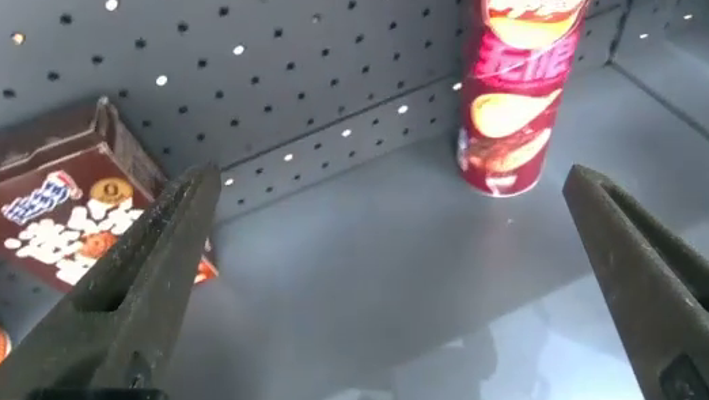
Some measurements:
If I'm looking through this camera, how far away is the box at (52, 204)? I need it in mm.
Roughly 240 mm
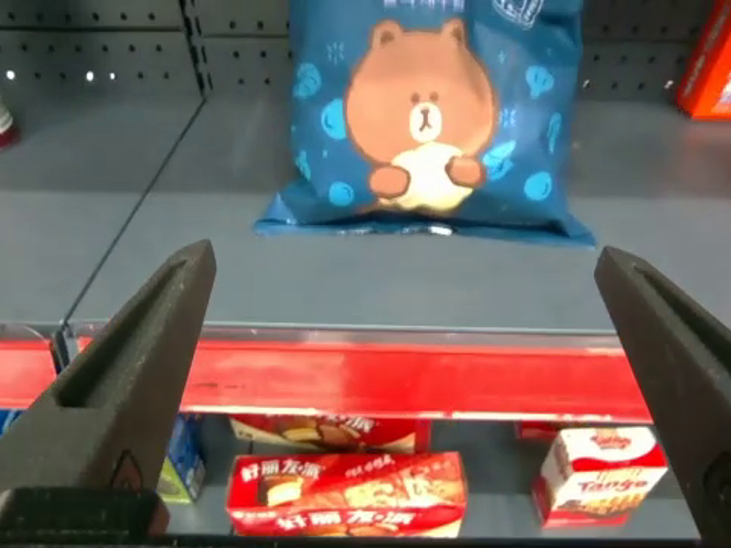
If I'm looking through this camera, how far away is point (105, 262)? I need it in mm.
Roughly 308 mm
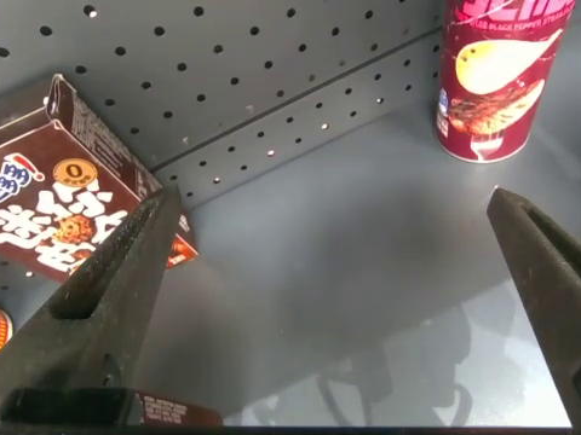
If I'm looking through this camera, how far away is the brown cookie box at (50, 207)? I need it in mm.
Roughly 227 mm
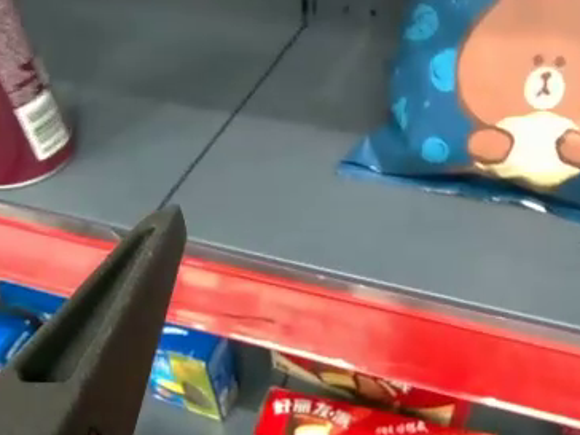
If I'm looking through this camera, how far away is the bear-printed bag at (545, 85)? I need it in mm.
Roughly 247 mm
